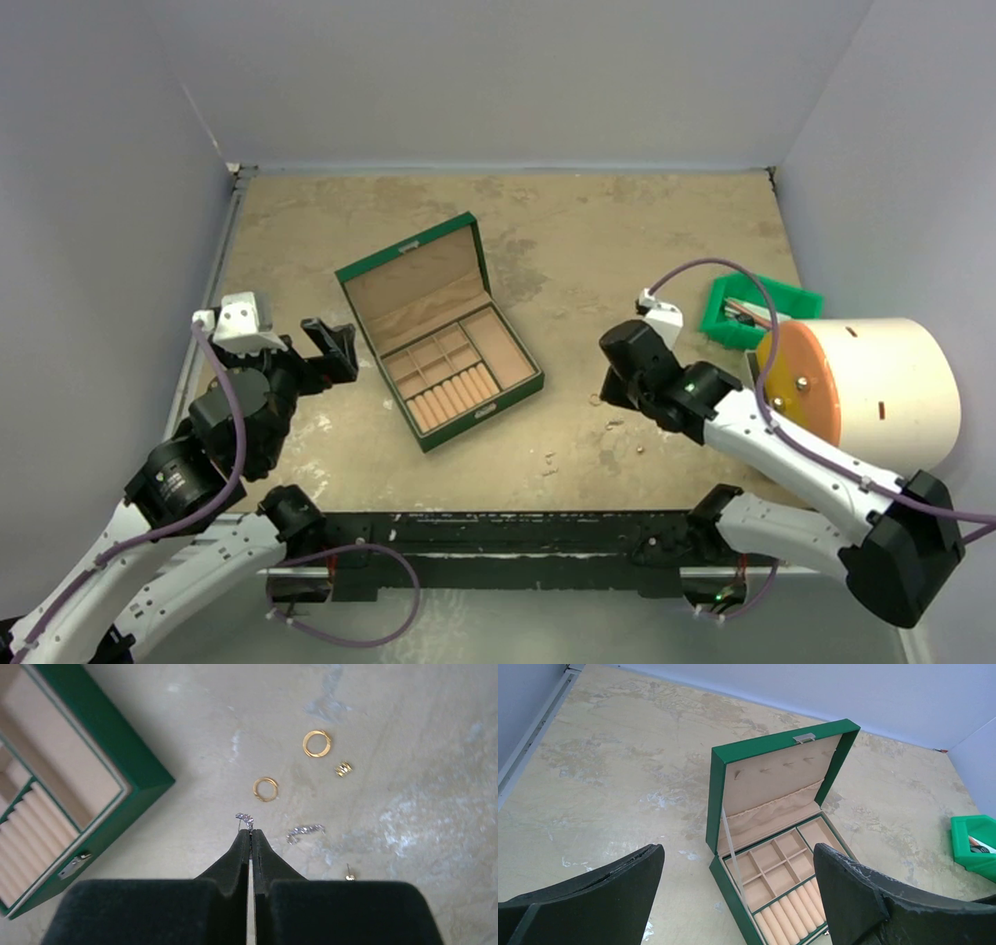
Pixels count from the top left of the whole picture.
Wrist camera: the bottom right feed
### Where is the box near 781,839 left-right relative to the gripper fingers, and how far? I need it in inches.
The side-to-side move that centers the gripper on the box near 781,839 is 2.3 inches to the right.

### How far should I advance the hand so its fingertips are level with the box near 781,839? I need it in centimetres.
The gripper's remaining advance to be level with the box near 781,839 is 17.0 centimetres.

